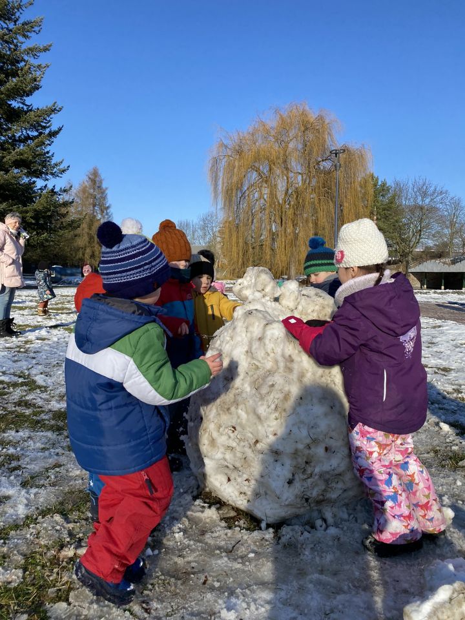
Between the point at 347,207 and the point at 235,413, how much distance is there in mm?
18044

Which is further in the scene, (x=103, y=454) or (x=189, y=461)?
(x=189, y=461)

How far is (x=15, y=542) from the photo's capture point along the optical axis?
82.7 inches

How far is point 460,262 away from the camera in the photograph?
3700cm

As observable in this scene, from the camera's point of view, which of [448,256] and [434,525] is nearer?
[434,525]

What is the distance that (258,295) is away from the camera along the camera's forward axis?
2.67 meters

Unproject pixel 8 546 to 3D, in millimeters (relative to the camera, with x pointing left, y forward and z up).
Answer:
(1090, 2066, -1150)

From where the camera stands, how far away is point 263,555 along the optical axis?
1.99m

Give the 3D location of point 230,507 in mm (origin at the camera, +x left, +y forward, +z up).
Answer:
(9, 2385, -1106)

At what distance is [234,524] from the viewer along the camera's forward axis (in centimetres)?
225

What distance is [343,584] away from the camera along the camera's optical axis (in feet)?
5.94

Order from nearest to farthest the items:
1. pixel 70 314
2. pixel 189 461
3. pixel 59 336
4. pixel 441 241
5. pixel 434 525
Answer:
pixel 434 525, pixel 189 461, pixel 59 336, pixel 70 314, pixel 441 241

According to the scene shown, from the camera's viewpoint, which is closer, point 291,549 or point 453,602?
point 453,602

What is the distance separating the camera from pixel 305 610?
1671 millimetres

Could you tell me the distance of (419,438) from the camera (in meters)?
3.35

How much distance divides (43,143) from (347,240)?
23971mm

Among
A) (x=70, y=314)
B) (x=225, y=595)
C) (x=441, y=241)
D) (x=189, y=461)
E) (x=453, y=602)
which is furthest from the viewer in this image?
(x=441, y=241)

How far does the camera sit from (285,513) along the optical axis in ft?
7.07

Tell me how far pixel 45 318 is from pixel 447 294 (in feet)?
64.6

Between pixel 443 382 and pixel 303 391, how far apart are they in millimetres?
3391

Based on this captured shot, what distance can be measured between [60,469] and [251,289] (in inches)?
68.8

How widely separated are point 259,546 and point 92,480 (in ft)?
2.93

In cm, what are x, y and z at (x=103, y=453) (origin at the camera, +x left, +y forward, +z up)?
(55, 181, -61)
